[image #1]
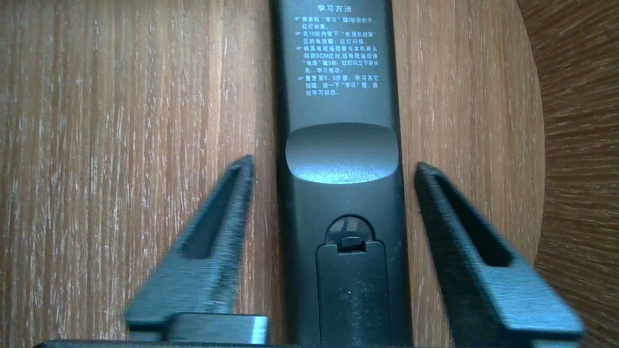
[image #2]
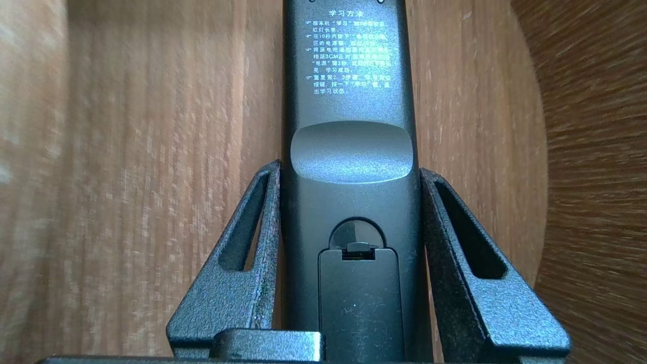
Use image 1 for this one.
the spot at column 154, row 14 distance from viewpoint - 128 millimeters
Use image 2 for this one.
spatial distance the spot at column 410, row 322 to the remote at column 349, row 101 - 59 millimeters
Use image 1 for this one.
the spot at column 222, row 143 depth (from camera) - 127 millimeters
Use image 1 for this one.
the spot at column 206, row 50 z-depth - 130 millimeters
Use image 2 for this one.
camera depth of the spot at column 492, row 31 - 160 millimeters
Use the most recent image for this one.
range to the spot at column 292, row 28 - 94 millimeters
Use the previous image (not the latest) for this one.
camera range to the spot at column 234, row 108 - 129 millimeters
